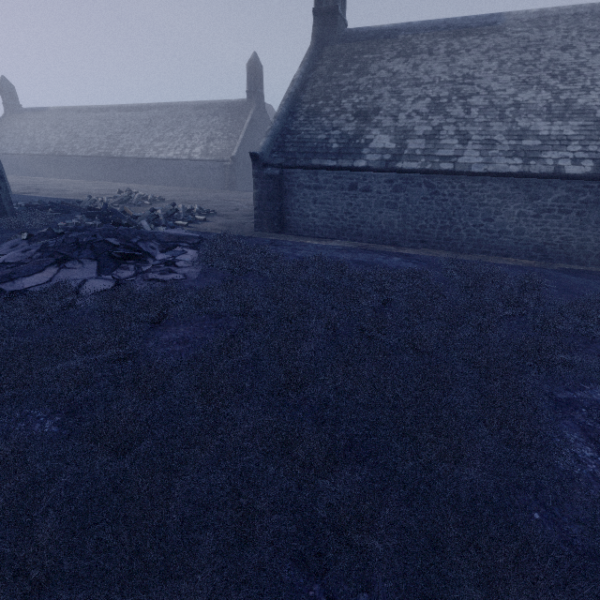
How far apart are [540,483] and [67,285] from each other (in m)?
8.48

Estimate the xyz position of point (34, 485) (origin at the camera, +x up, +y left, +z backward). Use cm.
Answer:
(-164, 236, -266)

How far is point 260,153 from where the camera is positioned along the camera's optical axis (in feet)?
41.0

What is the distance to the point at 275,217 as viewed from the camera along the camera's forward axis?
1325 cm

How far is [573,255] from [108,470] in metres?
13.8

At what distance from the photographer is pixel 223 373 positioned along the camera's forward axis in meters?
4.05

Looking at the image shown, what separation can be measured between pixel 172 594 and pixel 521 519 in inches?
113

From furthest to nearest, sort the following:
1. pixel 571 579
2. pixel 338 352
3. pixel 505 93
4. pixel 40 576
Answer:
pixel 505 93 → pixel 338 352 → pixel 571 579 → pixel 40 576

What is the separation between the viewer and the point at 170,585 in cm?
206

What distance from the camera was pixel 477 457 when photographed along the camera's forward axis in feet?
9.77

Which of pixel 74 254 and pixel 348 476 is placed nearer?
pixel 348 476

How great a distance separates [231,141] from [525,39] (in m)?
25.8

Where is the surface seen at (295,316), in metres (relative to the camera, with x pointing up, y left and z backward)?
(-0.30, 0.08, -5.52)

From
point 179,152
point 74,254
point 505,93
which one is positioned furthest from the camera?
point 179,152

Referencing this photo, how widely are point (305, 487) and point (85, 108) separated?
184 feet

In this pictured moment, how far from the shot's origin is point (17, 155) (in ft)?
134

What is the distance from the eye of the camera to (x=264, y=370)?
163 inches

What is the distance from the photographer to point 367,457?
3.05m

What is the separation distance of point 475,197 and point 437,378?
30.0ft

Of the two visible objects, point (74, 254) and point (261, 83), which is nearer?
point (74, 254)

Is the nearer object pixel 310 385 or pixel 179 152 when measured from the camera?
pixel 310 385

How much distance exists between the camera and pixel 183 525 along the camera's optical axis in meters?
2.32

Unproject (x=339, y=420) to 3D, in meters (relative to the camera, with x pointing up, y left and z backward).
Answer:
(-1.45, -0.48, -3.60)
